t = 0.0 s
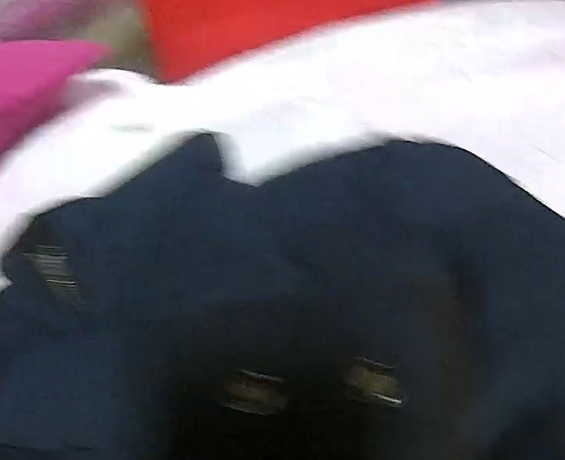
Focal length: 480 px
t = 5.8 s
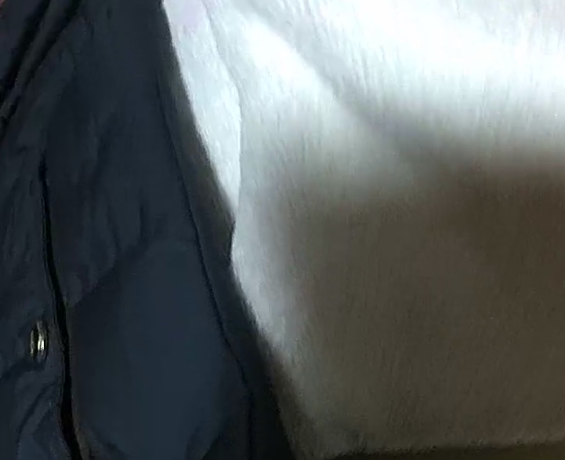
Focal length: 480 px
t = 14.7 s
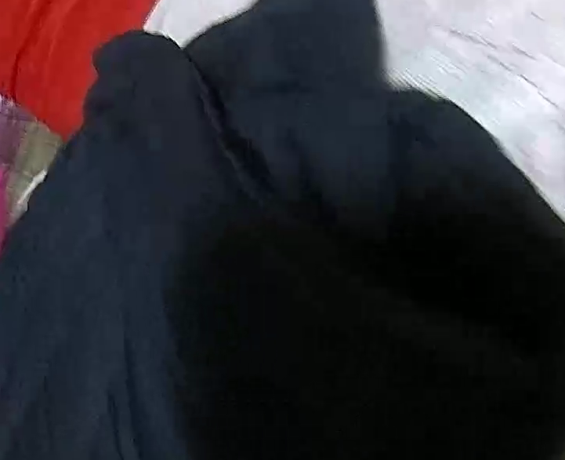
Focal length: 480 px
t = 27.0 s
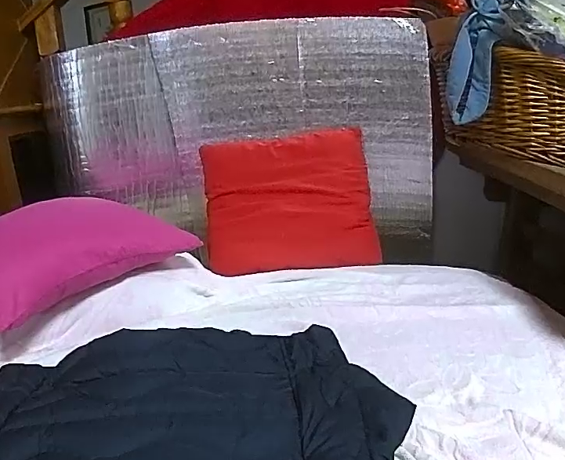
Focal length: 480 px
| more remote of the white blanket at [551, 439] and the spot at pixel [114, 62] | The spot at pixel [114, 62] |
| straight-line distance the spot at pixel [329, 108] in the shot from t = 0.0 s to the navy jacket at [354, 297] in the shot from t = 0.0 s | 0.223 m |
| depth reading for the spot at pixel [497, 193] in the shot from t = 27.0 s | 1.235 m |
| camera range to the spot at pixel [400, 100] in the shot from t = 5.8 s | 0.085 m |
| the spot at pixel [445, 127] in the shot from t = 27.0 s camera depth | 1.020 m |
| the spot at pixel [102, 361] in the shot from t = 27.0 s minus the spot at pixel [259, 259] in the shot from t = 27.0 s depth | -0.506 m |
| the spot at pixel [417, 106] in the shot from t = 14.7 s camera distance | 0.125 m |
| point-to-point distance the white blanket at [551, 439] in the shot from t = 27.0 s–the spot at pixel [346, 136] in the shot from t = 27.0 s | 0.874 m |
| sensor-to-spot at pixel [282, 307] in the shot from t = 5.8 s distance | 0.102 m |
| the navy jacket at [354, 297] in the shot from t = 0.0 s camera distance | 0.180 m |
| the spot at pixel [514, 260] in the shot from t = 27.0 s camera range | 1.255 m |
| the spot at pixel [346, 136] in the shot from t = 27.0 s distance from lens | 1.184 m |
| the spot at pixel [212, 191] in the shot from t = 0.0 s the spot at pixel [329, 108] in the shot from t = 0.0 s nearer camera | The spot at pixel [212, 191] in the shot from t = 0.0 s |
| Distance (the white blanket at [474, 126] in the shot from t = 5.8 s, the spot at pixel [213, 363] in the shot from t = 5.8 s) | 0.072 m |
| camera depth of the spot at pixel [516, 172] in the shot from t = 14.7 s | 0.103 m |
